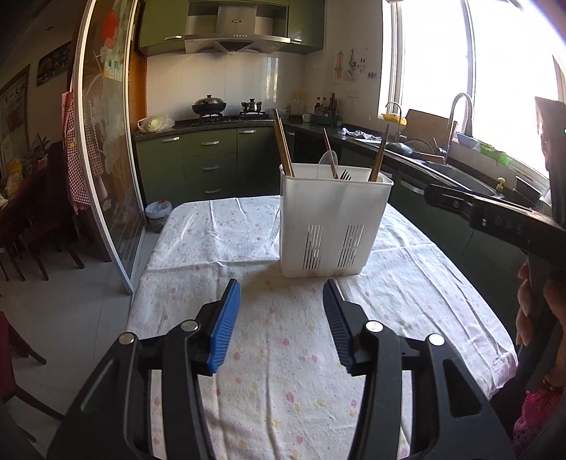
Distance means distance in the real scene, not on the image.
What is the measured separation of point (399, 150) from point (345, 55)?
131.2 cm

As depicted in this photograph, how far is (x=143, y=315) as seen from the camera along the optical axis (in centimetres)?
24.0

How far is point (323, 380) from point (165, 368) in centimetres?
19.9

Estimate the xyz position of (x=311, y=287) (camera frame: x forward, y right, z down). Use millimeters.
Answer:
(308, 44, 80)

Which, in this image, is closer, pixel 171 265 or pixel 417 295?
pixel 417 295

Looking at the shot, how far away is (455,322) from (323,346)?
0.225 m

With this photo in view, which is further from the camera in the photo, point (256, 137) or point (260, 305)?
point (256, 137)

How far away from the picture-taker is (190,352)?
0.066 metres

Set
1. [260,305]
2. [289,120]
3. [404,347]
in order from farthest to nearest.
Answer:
[289,120]
[260,305]
[404,347]

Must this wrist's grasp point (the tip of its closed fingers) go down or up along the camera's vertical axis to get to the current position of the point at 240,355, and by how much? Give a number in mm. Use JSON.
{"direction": "down", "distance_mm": 105}

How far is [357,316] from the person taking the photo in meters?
0.085

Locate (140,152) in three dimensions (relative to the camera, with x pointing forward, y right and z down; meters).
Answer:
(1.433, -1.151, -0.652)

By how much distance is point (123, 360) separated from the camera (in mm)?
52

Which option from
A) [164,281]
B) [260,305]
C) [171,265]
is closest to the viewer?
[260,305]

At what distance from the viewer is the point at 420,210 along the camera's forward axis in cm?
71.3

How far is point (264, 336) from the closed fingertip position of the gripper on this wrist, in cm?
14.3

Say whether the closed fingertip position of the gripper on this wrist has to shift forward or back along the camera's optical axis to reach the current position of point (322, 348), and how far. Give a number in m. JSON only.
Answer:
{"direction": "forward", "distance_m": 0.097}

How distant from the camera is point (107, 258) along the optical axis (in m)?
1.263

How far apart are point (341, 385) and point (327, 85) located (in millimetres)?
2347

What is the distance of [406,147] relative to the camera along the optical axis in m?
0.959

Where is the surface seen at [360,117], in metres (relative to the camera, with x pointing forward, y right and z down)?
(1.598, 0.679, -0.985)

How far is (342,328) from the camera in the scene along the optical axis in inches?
3.29

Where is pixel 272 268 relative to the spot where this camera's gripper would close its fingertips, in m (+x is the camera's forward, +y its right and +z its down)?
(0.211, -0.013, 0.023)

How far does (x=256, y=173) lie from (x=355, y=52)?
4.923 ft

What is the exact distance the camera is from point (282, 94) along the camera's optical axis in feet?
6.966

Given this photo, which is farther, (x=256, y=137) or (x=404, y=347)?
(x=256, y=137)

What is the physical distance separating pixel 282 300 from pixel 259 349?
8.0cm
